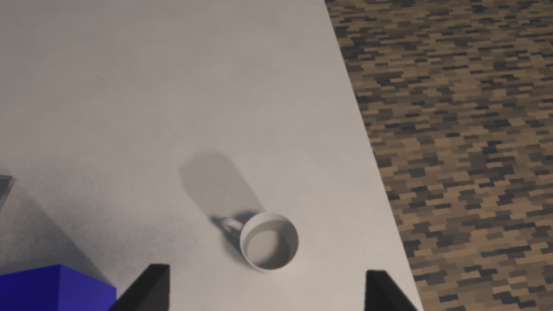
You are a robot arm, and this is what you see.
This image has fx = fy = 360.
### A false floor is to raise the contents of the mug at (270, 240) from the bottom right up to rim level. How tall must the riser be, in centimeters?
5.8

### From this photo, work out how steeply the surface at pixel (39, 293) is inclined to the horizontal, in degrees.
0

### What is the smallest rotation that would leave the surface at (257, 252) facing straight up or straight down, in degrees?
0

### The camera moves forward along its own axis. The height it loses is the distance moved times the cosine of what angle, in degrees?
28

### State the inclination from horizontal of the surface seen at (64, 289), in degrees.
90

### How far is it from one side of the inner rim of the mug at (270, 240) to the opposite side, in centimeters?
6.9

